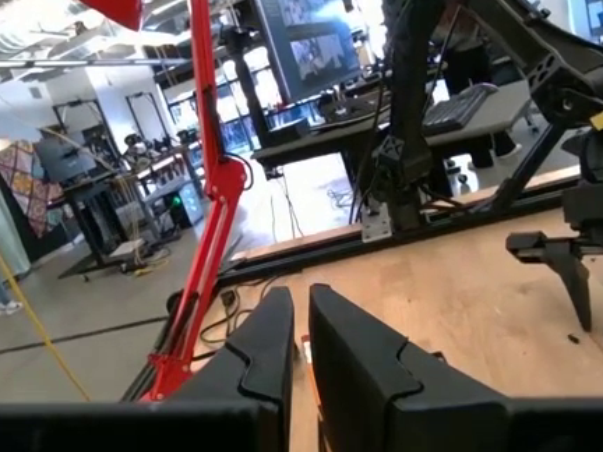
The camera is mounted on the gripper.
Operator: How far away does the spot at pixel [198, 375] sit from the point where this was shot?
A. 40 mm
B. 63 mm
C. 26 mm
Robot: B.
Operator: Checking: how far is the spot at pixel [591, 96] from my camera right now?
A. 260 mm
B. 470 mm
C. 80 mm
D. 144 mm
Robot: B.
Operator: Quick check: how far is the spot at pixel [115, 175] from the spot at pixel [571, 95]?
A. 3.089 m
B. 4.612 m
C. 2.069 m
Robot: B.
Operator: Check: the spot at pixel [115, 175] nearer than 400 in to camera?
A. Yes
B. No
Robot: A.
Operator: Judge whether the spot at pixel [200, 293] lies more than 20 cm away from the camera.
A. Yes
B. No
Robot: A.
